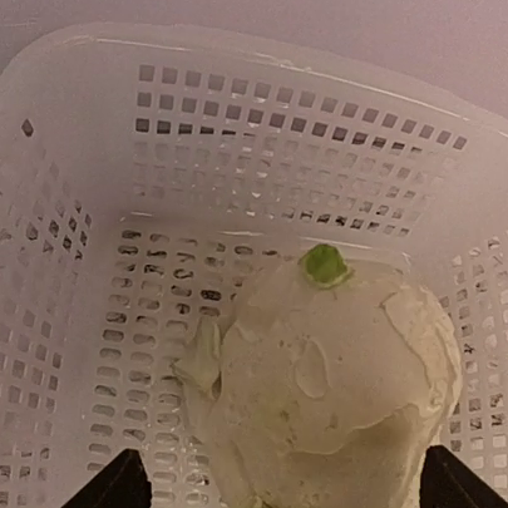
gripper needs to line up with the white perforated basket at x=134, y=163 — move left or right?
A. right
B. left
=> B
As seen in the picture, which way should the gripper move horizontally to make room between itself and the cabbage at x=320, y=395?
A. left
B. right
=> A
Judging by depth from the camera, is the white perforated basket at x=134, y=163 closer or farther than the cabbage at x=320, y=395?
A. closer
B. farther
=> B
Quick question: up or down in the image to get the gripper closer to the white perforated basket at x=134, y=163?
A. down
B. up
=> B
